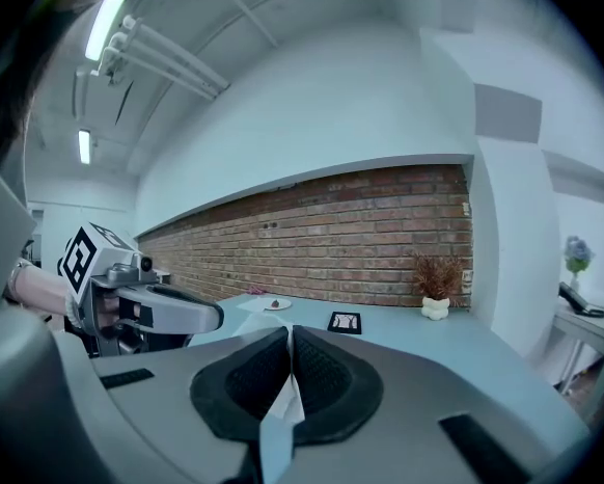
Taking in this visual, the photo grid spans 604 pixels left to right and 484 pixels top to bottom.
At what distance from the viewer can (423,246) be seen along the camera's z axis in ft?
2.061

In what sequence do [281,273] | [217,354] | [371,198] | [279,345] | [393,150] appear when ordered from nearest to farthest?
[217,354] < [279,345] < [393,150] < [371,198] < [281,273]

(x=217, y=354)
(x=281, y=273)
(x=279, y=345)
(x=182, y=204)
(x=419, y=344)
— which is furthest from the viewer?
(x=182, y=204)

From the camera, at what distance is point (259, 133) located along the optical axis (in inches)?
36.00

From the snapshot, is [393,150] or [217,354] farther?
[393,150]

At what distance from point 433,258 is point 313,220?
0.628m

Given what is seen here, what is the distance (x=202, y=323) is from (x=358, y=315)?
60.3 centimetres

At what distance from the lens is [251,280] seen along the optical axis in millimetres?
1042

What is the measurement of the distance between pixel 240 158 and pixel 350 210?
2.680 feet

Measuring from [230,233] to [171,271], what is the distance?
4.445ft

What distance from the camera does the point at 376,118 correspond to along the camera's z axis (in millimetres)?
614

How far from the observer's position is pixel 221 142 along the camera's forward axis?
3.608 ft

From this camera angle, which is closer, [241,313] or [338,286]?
[241,313]

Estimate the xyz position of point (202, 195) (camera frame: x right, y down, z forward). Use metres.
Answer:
(-0.830, -0.400, 1.158)

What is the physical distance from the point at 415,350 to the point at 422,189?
0.683 m

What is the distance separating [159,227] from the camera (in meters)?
1.923

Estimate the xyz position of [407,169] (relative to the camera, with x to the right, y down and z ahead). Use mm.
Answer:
(523, -360, 669)

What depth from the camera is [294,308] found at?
69.7 cm

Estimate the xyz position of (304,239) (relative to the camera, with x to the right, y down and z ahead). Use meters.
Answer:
(0.015, -0.015, 0.889)

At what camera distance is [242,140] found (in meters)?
0.986

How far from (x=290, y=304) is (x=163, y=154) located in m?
3.061

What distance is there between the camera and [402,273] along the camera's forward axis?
2.172 ft

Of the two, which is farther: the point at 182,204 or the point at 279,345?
the point at 182,204
